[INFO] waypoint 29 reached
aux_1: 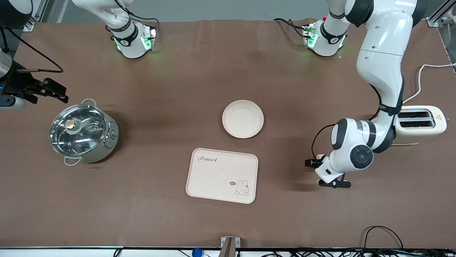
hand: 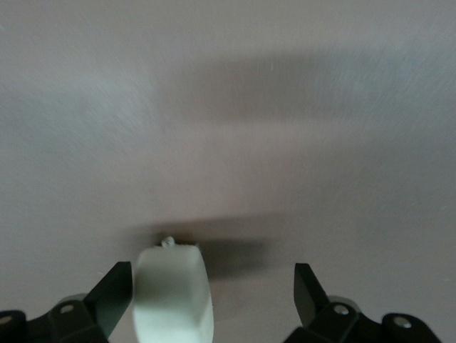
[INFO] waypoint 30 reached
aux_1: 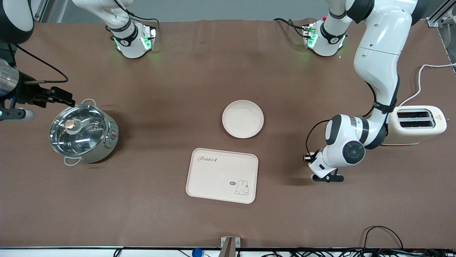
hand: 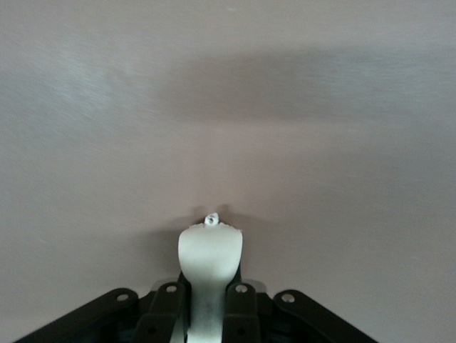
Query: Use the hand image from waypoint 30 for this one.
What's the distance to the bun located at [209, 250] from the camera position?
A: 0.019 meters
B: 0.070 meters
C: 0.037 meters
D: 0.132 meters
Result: D: 0.132 meters
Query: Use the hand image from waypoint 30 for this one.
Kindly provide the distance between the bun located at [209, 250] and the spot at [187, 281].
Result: 0.017 meters
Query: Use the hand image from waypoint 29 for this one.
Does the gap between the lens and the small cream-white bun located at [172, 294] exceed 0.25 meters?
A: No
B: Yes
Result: A: No
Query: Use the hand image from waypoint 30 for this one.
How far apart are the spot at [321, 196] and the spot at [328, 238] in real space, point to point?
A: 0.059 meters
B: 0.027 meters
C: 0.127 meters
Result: B: 0.027 meters
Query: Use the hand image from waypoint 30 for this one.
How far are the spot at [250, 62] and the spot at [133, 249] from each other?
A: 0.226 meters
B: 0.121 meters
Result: B: 0.121 meters
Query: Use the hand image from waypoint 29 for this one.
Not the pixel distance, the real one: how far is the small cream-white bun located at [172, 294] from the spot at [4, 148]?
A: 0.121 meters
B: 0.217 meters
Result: A: 0.121 meters
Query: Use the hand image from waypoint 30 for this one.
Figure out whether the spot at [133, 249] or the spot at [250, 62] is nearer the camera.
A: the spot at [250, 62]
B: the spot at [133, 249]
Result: A: the spot at [250, 62]
